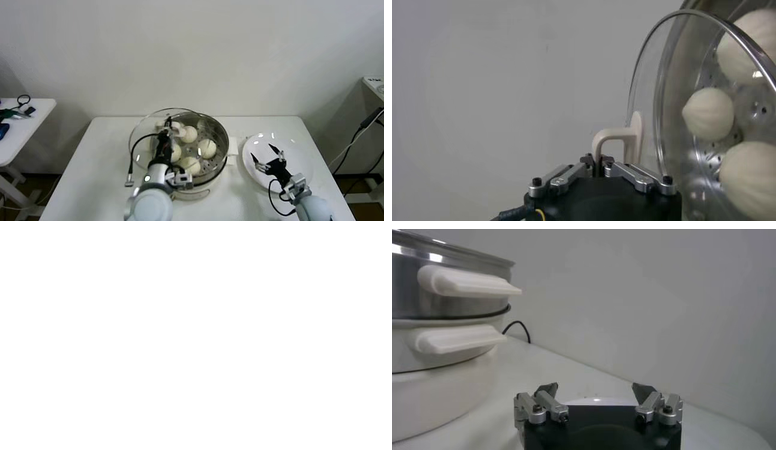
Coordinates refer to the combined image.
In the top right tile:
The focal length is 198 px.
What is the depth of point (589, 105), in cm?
55.6
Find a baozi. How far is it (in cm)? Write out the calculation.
Position in the image: (708, 113)
Edges: (695, 135), (724, 92)
Size in the image = sqrt((724 - 695)^2 + (135 - 92)^2) = 52 px
Actual size: about 7.0 cm
Distance from the camera = focal length * actual size / size in the image = 198 * 7.0 / 52 = 26.7 cm
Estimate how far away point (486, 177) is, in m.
0.565
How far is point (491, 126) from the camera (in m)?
0.557
